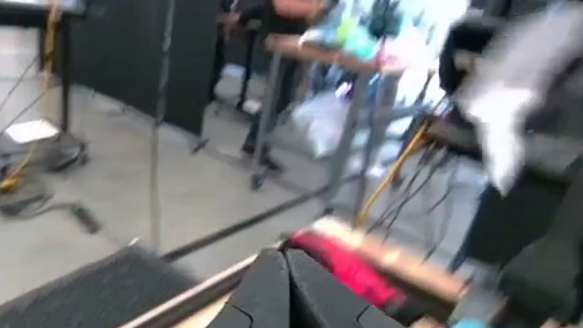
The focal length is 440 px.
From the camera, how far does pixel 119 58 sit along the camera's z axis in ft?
11.796

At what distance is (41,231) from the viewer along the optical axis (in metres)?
1.969

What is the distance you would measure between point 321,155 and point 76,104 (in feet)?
8.009

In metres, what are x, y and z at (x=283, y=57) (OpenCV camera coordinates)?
(-0.057, -0.630, 2.646)

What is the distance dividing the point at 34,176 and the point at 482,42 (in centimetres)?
269.3

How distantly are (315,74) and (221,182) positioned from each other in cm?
96.1

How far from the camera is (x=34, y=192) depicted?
2286mm

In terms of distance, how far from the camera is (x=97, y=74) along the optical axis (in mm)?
3716

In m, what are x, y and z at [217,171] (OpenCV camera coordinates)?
(-0.540, 0.055, 3.123)

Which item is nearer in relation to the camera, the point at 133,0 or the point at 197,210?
the point at 197,210

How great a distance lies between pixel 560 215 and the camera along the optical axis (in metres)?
0.618

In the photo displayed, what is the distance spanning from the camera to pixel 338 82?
2928 millimetres

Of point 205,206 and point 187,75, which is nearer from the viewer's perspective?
point 205,206

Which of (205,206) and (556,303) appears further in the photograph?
(205,206)

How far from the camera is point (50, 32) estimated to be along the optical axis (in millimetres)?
2413

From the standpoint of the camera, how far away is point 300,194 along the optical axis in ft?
10.086

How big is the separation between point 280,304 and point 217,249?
2.177 metres

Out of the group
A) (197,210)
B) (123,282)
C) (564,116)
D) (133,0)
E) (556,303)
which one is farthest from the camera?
(133,0)

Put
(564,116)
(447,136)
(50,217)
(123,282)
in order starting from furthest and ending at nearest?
(50,217) → (447,136) → (123,282) → (564,116)

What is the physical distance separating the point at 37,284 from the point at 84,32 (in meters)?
2.690

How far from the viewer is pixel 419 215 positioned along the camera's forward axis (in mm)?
2888

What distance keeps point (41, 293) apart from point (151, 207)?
1630 mm

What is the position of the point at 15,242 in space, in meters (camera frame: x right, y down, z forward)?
(-1.259, 0.356, 1.847)
